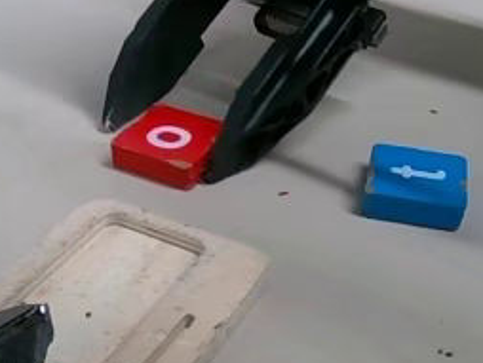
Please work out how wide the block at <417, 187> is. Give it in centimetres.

About 3.1 centimetres

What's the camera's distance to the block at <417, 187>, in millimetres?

About 230 millimetres

